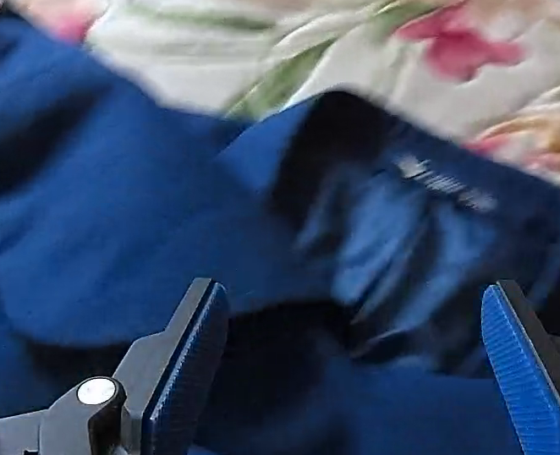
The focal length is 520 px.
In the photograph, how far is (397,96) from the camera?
0.375 meters

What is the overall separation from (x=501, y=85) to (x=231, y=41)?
0.752ft

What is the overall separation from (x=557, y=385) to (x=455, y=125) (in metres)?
0.311

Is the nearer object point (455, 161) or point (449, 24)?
point (455, 161)

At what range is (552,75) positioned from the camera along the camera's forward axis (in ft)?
1.321

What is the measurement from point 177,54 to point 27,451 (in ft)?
1.247

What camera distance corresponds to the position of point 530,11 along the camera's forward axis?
485 millimetres

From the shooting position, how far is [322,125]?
0.297 meters

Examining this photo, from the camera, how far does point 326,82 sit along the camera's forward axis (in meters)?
0.383

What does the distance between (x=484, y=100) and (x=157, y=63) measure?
0.262 meters

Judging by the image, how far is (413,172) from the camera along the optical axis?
29.2 cm

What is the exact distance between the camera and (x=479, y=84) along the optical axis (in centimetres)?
39.0

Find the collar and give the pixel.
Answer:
(426, 207)

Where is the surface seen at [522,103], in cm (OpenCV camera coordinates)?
(19.2, -9.6, 37.4)

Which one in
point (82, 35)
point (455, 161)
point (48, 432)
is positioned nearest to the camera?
point (48, 432)

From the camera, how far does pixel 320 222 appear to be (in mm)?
272

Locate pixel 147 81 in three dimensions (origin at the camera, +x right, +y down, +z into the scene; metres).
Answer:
(-0.103, -0.108, 0.378)
